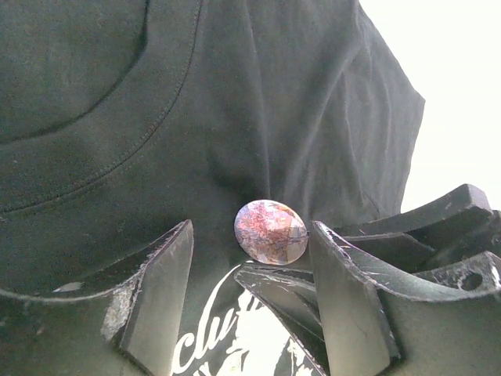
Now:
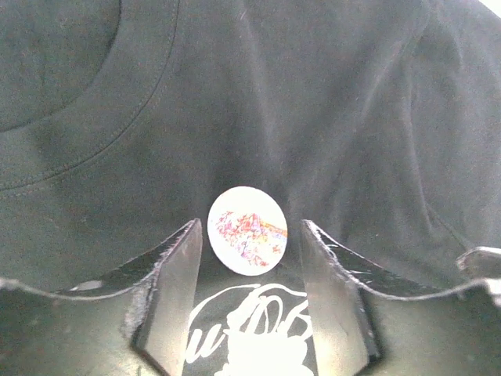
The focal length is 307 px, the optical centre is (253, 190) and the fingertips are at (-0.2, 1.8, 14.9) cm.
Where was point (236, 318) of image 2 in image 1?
[244, 299]
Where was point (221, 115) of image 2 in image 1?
[230, 119]
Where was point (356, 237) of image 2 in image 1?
[318, 213]
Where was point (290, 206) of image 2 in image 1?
[279, 195]
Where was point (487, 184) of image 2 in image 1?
[380, 166]
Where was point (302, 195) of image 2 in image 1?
[286, 185]
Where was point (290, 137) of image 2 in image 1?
[277, 137]
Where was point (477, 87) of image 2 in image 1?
[377, 95]
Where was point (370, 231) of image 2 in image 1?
[327, 207]
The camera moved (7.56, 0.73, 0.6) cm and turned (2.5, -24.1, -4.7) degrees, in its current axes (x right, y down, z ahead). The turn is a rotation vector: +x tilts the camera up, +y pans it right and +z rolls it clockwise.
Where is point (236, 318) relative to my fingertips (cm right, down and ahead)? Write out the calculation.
Match in image 1: (244, 299)
Lens distortion: small
Without the rotation = (244, 299) rotated by (-2.5, 24.1, 4.7) degrees = (370, 328)
Parallax in x = 370 - 236 = 134 px
Pixels from centre = 370 - 253 = 117 px
Depth = (focal length * move right - pixels from centre * move ahead) / parallax = (307 * 7.56 - 117 * 0.6) / 134 = (2320.92 - 70.2) / 134 = 2250.72 / 134 = 16.8 cm
Right of the camera = (x - centre x) * depth / focal length = (236 - 253) * 16.8 / 307 = -0.9 cm
Down from the camera = (y - centre y) * depth / focal length = (318 - 190) * 16.8 / 307 = 7.0 cm
From the fingertips = (right, down, depth) - fingertips = (-0.9, 7.0, 16.8) - (-0.2, 1.8, 14.9) = (-0.7, 5.2, 1.9) cm
Would closing now pinch that exact spot? no
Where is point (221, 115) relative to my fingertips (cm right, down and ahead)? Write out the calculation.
Match in image 1: (230, 119)
Lens distortion: small
Without the rotation = (230, 119) rotated by (-2.5, 24.1, 4.7) degrees = (369, 133)
Parallax in x = 369 - 221 = 148 px
Pixels from centre = 369 - 253 = 116 px
Depth = (focal length * move right - pixels from centre * move ahead) / parallax = (307 * 7.56 - 116 * 0.6) / 148 = (2320.92 - 69.6) / 148 = 2251.32 / 148 = 15.2 cm
Right of the camera = (x - centre x) * depth / focal length = (221 - 253) * 15.2 / 307 = -1.6 cm
Down from the camera = (y - centre y) * depth / focal length = (115 - 190) * 15.2 / 307 = -3.7 cm
From the fingertips = (right, down, depth) - fingertips = (-1.6, -3.7, 15.2) - (-0.2, 1.8, 14.9) = (-1.4, -5.5, 0.3) cm
Would closing now pinch that exact spot? no
